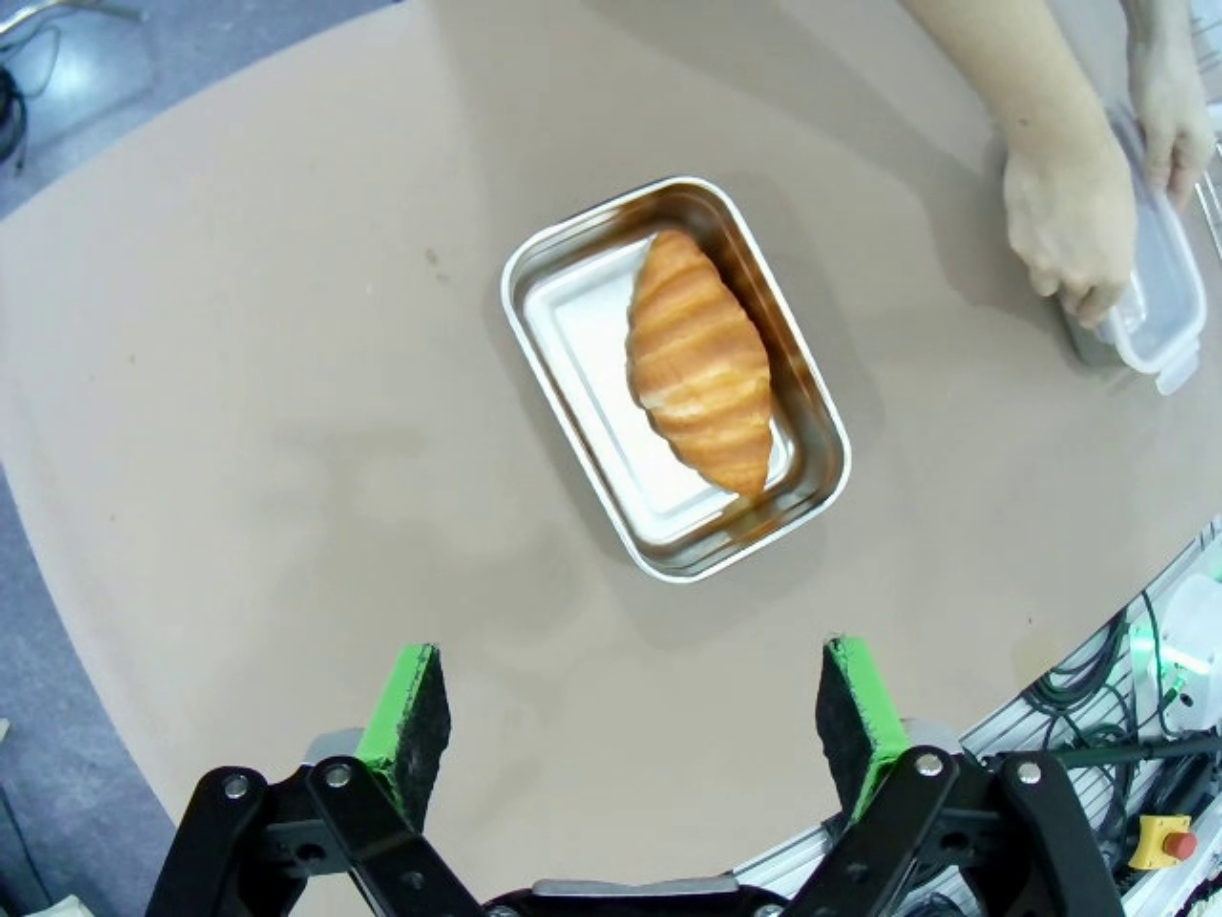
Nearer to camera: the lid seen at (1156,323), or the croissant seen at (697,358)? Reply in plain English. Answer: Comparing the lid seen at (1156,323) and the croissant seen at (697,358), the smaller distance from the camera belongs to the croissant.
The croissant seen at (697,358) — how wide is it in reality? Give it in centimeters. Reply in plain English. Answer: In reality, the croissant seen at (697,358) is 7.1 cm wide.
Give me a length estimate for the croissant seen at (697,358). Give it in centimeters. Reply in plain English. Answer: From one end to the other, the croissant seen at (697,358) is roughly 12.6 cm.
